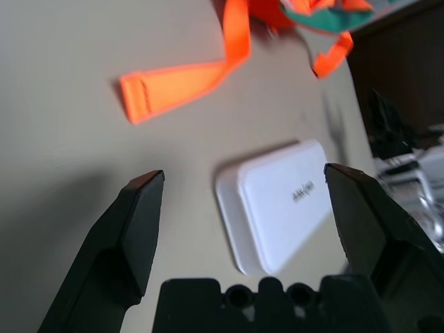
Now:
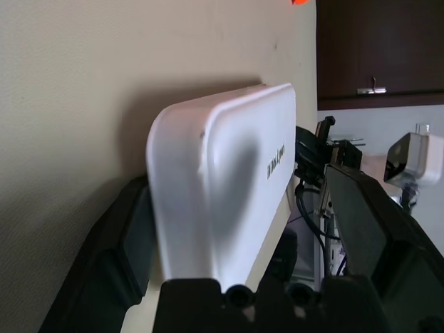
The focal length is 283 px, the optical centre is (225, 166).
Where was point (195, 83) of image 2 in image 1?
[232, 157]
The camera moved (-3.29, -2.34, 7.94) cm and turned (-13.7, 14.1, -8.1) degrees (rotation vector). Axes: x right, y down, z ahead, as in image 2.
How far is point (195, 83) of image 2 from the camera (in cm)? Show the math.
Match in image 1: (232, 157)
Lens distortion: small
With the camera's turn undone = (232, 157) rotated by (13.7, -14.1, 8.1) degrees = (166, 82)
Parallax in x = 166 − 195 = -29 px
Pixels from centre = 166 − 225 = -59 px
Depth = (focal length × move right − pixels from centre × move ahead) ÷ parallax = (283 × (-3.29) − (-59) × 7.94) ÷ (-29) = (-931.07 − (-468.46)) ÷ (-29) = -462.61 ÷ (-29) = 16.0 cm
